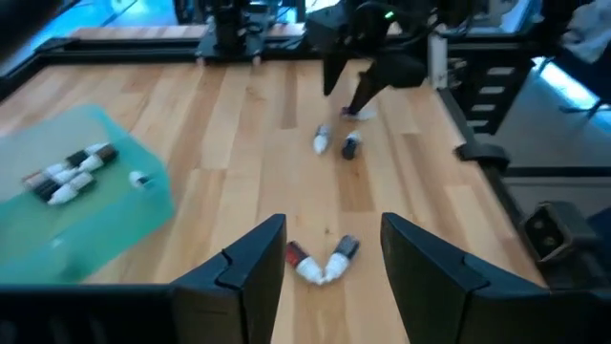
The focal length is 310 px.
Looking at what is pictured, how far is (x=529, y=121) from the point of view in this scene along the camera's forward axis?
6.739 feet

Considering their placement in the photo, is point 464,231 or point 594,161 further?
point 594,161

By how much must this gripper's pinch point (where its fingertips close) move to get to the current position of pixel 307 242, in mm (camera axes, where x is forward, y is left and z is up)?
(207, 10, -49)

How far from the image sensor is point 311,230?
1.074 feet

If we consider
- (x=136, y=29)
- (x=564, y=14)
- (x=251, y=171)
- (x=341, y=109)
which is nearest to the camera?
(x=251, y=171)

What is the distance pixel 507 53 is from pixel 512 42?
37 millimetres

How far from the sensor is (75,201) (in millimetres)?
355

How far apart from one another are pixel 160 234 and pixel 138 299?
1.062ft

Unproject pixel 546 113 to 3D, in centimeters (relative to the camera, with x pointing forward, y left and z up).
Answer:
(212.9, -166.4, 43.1)

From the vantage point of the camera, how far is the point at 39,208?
348mm

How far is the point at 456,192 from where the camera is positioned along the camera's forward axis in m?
0.364

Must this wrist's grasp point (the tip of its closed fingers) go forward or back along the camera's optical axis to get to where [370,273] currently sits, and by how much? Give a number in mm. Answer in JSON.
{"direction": "forward", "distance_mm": 183}

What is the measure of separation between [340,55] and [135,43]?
464 mm

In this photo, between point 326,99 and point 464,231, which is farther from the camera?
point 326,99

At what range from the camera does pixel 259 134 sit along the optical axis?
443 mm

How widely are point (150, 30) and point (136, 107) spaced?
1.057 ft

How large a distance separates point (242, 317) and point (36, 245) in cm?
37.0

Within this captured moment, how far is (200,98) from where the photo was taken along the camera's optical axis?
0.510 metres

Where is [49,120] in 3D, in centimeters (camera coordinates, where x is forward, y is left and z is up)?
(35.9, 30.3, 6.4)

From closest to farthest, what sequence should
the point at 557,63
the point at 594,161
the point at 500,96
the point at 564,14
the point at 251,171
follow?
1. the point at 251,171
2. the point at 564,14
3. the point at 500,96
4. the point at 594,161
5. the point at 557,63

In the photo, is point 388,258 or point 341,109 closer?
point 388,258

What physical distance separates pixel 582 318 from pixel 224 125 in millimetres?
459

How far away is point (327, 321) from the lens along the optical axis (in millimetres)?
262

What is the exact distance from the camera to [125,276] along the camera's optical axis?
11.45 inches

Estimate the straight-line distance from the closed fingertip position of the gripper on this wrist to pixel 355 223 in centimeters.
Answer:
23.0

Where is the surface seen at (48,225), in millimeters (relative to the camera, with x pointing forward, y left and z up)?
(332, 281, -54)

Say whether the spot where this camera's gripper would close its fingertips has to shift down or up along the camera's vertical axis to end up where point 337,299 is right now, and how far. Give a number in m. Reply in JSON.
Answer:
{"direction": "down", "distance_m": 0.092}
